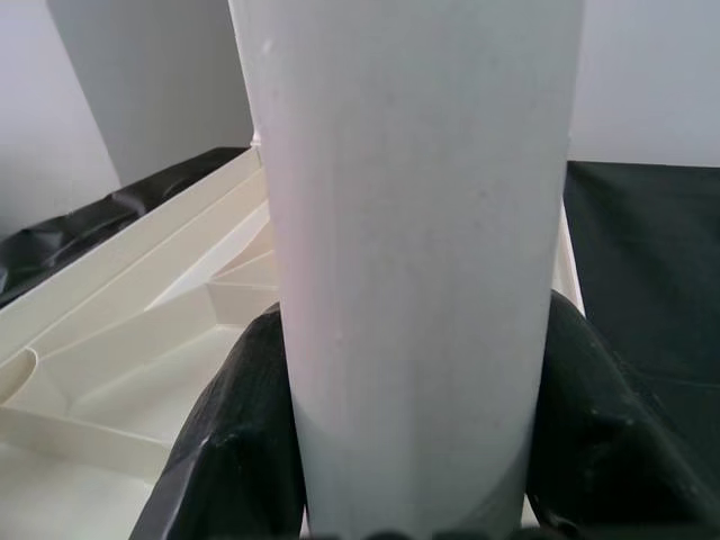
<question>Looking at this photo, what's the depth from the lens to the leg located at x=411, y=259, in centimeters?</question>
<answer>5.2 centimeters</answer>
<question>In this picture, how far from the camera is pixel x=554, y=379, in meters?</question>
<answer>0.060 meters</answer>
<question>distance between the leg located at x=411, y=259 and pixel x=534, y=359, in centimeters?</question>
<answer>2.3 centimeters</answer>
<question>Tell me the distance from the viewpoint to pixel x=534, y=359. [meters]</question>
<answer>0.060 meters</answer>
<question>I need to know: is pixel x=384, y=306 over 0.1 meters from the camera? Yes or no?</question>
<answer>no</answer>
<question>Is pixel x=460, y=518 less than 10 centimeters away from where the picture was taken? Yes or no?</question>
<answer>yes</answer>
